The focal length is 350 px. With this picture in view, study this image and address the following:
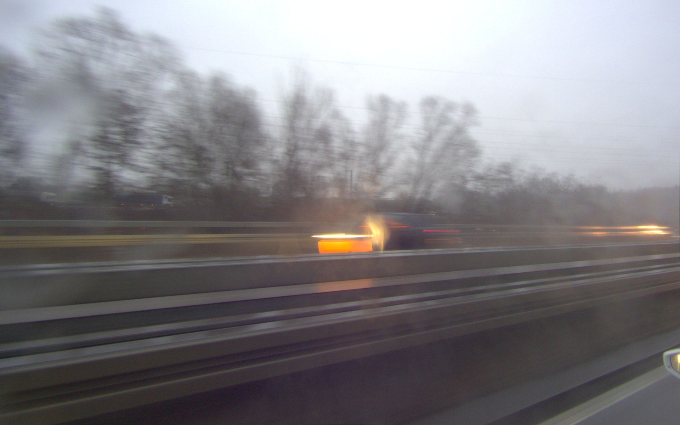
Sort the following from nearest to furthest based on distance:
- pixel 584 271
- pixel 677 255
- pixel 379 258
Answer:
pixel 379 258 < pixel 584 271 < pixel 677 255

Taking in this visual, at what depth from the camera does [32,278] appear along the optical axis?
31.0ft

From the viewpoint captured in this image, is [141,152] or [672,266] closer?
[672,266]

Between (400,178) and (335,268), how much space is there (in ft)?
88.1

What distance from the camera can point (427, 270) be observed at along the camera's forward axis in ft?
11.1

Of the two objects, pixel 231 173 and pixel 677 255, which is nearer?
pixel 677 255

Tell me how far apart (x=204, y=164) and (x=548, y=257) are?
16.1 meters

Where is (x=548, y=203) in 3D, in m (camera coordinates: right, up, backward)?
(18.18, 1.01, -30.88)

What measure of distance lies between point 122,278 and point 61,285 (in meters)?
1.42

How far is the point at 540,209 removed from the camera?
2785 centimetres

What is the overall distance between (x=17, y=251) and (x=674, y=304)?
58.9 feet

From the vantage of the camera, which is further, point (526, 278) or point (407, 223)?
point (407, 223)

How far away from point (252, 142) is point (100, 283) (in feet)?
31.9

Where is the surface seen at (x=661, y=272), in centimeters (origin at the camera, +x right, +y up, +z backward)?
(523, -90, -572)

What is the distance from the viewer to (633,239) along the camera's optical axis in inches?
240

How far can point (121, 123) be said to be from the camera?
74.3 feet

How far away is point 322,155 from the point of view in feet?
86.8

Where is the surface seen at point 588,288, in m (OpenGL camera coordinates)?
(3.15, -0.90, -4.48)

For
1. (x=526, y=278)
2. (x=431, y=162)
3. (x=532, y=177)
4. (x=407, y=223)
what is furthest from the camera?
(x=431, y=162)

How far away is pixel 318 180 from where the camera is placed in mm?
26950

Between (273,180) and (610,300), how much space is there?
16.1m

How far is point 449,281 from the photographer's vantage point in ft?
14.3

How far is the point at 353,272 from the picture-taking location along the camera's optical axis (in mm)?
2927
